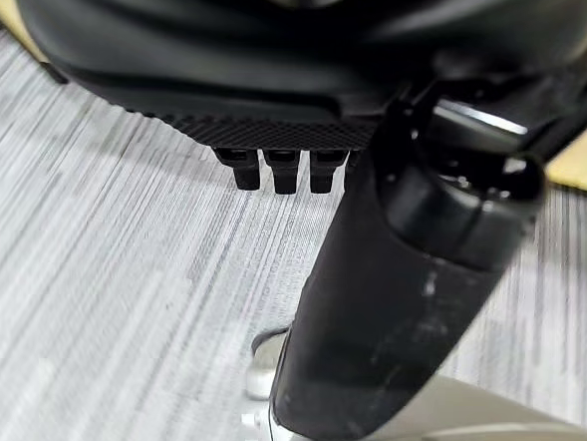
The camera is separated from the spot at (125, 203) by 28.3 in.
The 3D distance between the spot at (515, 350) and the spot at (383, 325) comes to 26.5 in.
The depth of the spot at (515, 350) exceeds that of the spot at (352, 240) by 19.3 in.
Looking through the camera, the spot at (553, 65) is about 1.8 in away.
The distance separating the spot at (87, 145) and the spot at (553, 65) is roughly 37.3 in.
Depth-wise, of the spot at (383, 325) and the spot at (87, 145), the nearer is the spot at (383, 325).
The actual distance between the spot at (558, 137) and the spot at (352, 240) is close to 26.2 in.
